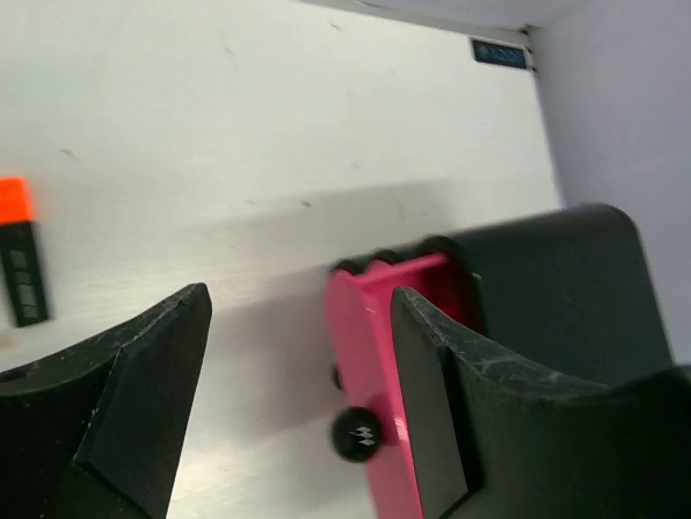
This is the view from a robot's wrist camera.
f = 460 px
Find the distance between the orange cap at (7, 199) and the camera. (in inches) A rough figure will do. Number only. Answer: 12
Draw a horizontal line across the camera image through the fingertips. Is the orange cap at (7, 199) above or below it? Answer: above
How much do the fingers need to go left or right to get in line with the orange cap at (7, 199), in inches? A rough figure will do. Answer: left by 8
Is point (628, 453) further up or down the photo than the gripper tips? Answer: down
